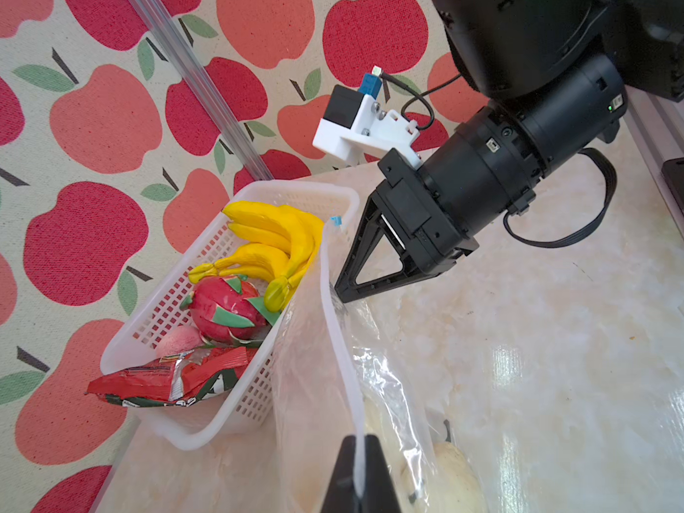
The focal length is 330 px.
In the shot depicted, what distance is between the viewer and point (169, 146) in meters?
0.660

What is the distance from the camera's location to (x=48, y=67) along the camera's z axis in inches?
19.93

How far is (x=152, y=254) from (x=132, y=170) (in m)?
0.138

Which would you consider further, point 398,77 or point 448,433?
point 398,77

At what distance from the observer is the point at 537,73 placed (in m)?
0.126

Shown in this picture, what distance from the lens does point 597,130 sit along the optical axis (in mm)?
142

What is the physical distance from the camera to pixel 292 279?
1.404 feet

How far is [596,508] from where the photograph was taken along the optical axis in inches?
9.81

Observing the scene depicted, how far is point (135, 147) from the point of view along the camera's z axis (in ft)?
1.980

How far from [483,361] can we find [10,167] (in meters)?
0.634

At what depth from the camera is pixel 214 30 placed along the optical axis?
25.41 inches

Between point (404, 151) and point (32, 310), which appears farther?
point (32, 310)

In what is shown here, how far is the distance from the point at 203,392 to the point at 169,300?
23.2 cm

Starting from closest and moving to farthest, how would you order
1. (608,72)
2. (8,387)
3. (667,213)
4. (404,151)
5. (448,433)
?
(608,72) → (404,151) → (448,433) → (667,213) → (8,387)

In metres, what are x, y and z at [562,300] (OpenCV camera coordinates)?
(0.249, 0.047, 0.356)

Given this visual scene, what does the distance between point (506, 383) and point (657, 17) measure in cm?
30.5

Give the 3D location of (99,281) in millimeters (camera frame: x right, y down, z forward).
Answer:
(-370, 36, 529)

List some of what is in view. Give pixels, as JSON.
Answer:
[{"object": "bag", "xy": [313, 397]}]
